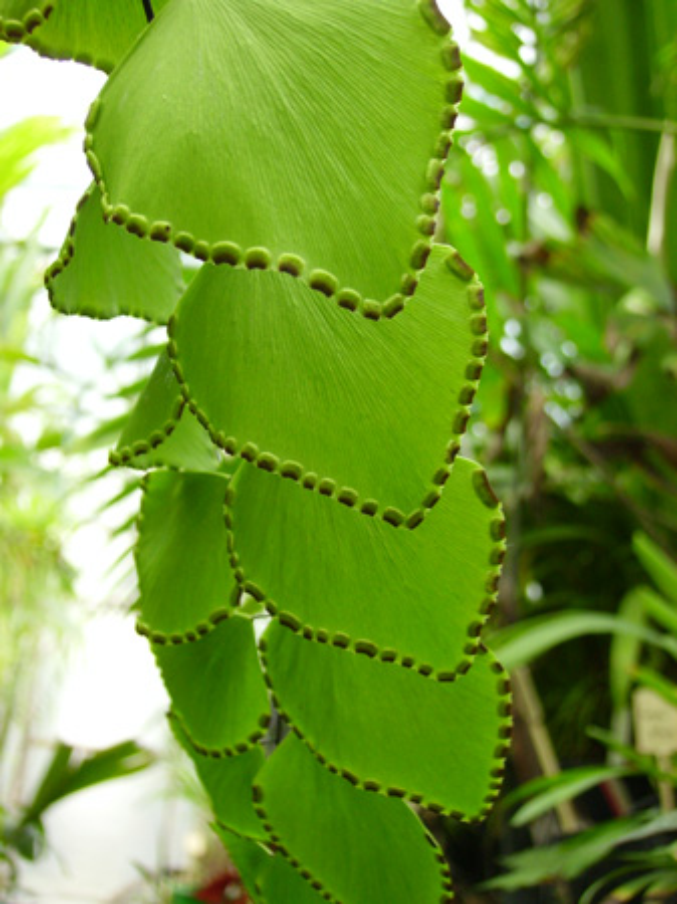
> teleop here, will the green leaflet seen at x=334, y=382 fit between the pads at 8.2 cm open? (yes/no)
Yes
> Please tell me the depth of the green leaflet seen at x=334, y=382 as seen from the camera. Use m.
0.257 m from the camera.
